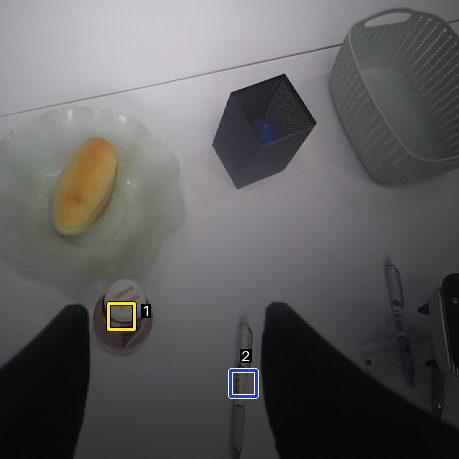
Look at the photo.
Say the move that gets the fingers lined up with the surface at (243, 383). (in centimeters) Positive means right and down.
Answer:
(7.5, 27.1)
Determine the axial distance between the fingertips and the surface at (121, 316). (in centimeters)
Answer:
20.5
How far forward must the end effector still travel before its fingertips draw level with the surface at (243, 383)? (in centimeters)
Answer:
29.8
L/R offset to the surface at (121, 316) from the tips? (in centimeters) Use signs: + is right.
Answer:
-3.8
